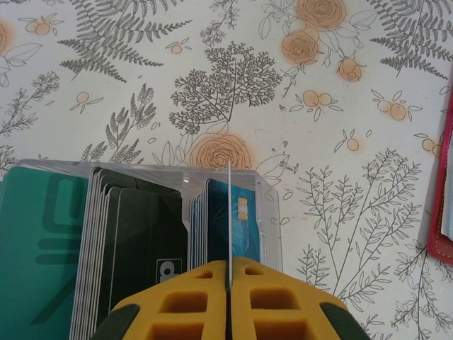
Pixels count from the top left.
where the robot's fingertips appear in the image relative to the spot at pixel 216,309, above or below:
above
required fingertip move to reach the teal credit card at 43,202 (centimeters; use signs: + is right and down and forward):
[-7, -1, 2]
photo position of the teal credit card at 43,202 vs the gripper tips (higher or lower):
higher
